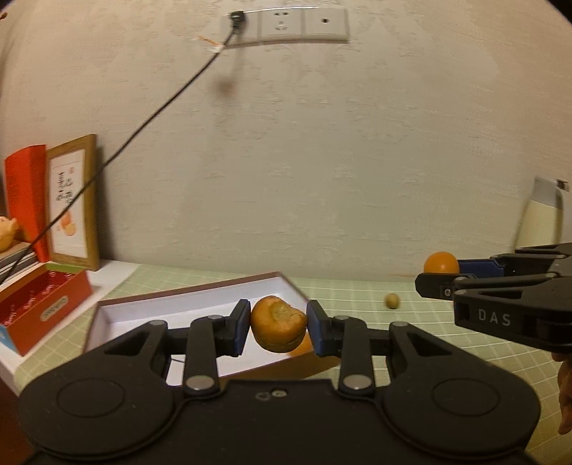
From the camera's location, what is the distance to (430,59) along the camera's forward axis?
400 mm

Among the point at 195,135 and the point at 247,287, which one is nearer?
the point at 247,287

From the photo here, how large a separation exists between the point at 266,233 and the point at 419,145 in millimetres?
361

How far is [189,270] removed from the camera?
1.855ft

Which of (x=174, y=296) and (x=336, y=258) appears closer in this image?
(x=174, y=296)

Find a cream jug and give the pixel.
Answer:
[543,221]

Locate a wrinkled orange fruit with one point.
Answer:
(277, 328)

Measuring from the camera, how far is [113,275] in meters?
0.537

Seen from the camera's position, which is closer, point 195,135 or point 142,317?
point 142,317

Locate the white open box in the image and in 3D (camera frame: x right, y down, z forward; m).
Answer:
(171, 315), at (-0.192, 0.139, 0.407)

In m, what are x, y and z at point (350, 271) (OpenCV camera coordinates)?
(0.137, 0.083, 0.555)

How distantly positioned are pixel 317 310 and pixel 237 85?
19.60 inches

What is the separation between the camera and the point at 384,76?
16.97 inches

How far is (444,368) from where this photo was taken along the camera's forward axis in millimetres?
58

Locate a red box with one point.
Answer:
(46, 304)

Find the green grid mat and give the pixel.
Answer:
[380,371]

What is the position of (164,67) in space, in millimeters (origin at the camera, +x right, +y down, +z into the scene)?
(-269, -374, 475)

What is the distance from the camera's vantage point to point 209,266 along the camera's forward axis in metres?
0.597

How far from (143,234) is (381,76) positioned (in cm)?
64.1

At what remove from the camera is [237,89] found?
47.8 cm

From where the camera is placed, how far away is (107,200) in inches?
23.20

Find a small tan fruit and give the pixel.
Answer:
[392, 301]

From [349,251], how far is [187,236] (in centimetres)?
35.9
